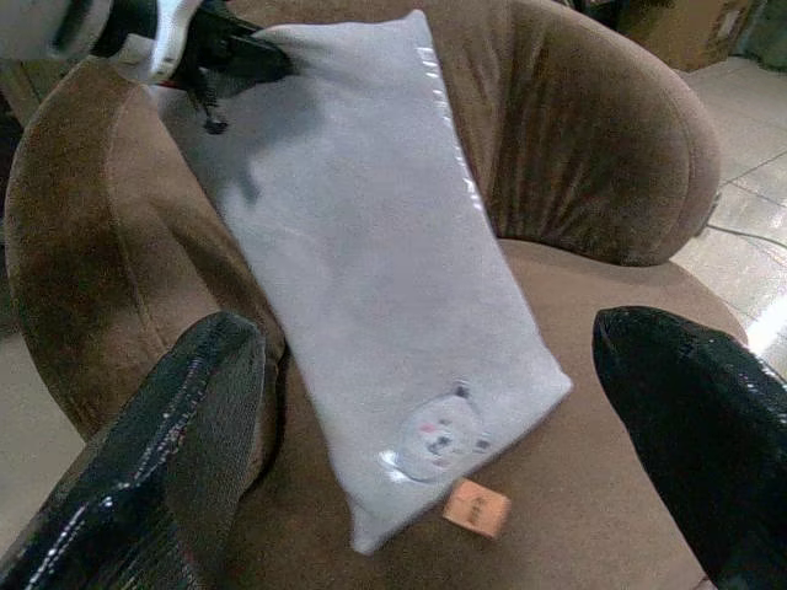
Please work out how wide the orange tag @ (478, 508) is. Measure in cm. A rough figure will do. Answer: approx. 5 cm
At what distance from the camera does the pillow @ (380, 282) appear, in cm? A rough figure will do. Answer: approx. 45 cm
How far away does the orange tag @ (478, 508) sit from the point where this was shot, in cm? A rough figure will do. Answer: approx. 45 cm
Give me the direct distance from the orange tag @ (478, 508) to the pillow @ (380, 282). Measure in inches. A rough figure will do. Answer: approx. 9 in
